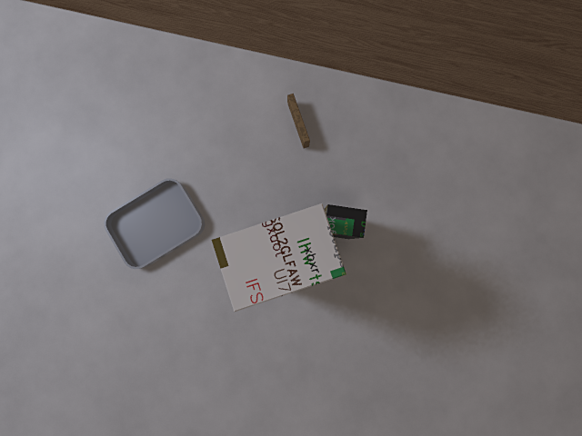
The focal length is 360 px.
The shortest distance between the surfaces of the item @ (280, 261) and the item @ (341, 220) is 5 mm.
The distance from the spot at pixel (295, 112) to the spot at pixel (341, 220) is 148 mm.
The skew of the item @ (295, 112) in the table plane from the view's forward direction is 15°.
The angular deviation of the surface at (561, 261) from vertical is 90°.
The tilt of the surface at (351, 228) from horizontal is 0°.
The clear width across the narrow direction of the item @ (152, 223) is 70 mm.
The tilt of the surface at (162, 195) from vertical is 90°.
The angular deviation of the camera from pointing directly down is 4°.
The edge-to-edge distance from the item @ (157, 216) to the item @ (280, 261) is 55 mm.
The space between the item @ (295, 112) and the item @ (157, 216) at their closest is 144 mm.
